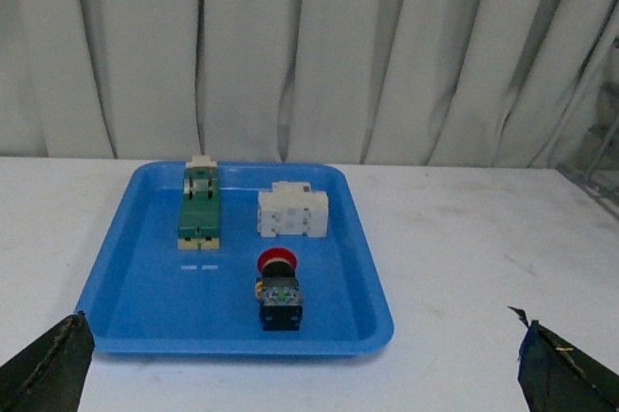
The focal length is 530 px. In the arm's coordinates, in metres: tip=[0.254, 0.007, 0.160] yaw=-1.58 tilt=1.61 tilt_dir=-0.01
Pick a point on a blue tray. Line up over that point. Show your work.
Blue tray: pixel (154, 296)
Spot straight below the gripper: below the picture
Offset right in the picture ~ -0.094 m
Offset up in the picture ~ 0.324 m
Picture right, in the arm's axes = (cos(yaw), sin(yaw)) = (cos(-1.58), sin(-1.58)) = (-0.009, -1.000)
Picture up, in the arm's axes = (-sin(yaw), cos(yaw)) = (1.000, -0.009)
Move = offset right * picture right + offset up * picture up = -0.094 * (-0.009, -1.000) + 0.324 * (1.000, -0.009) = (0.325, 0.091) m
New position = tip + move = (0.254, 0.007) + (0.325, 0.091) = (0.579, 0.098) m
Distance to move = sqrt(0.325**2 + 0.091**2) = 0.337 m
Already lined up (within 0.02 m)? 0.337 >= 0.02, so no
